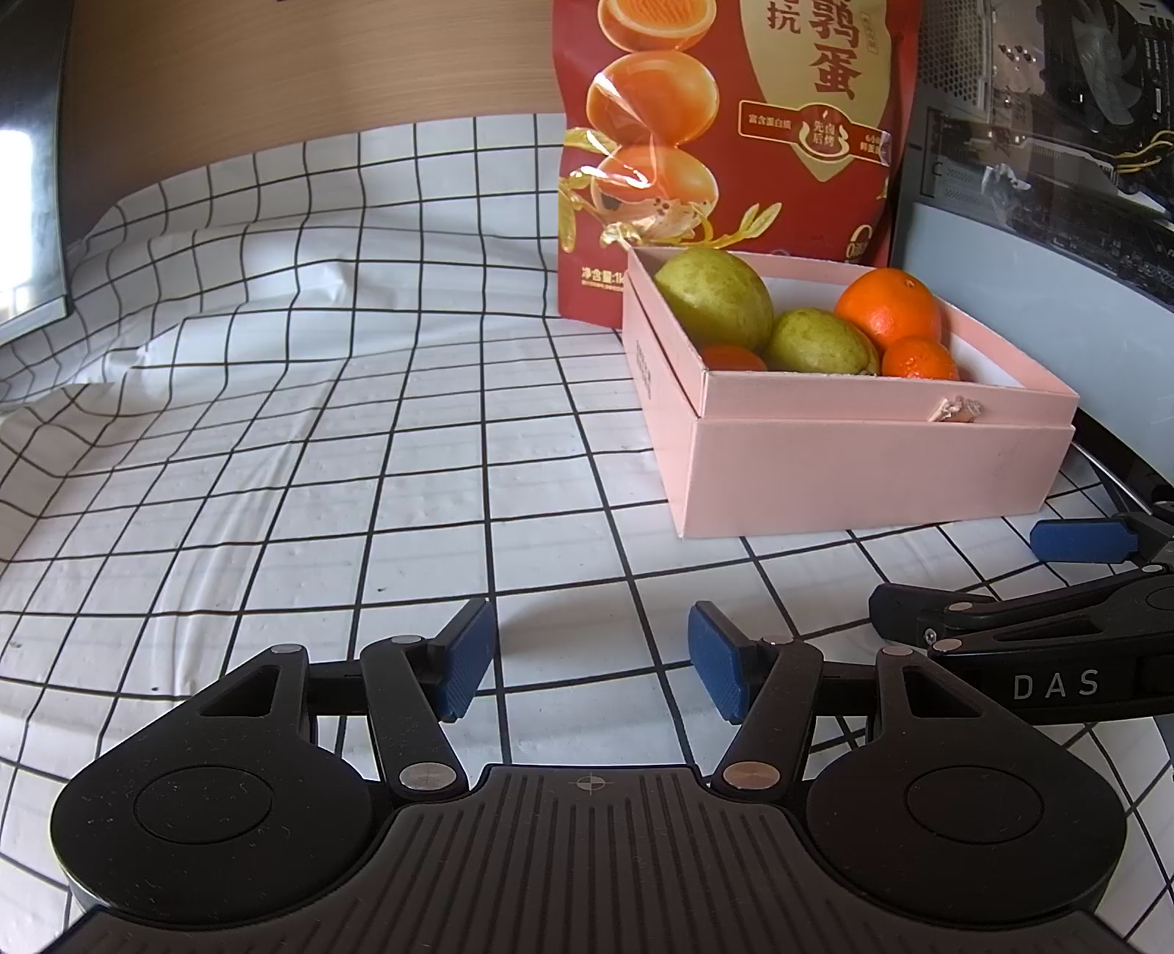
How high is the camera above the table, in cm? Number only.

13.6

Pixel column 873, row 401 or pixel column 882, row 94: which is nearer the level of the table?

pixel column 873, row 401

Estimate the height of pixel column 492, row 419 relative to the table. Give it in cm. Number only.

0.0

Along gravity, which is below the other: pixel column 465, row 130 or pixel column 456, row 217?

pixel column 456, row 217

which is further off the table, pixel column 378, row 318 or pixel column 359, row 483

pixel column 378, row 318

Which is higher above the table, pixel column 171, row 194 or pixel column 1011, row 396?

pixel column 171, row 194

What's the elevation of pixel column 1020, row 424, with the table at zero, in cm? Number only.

5.2

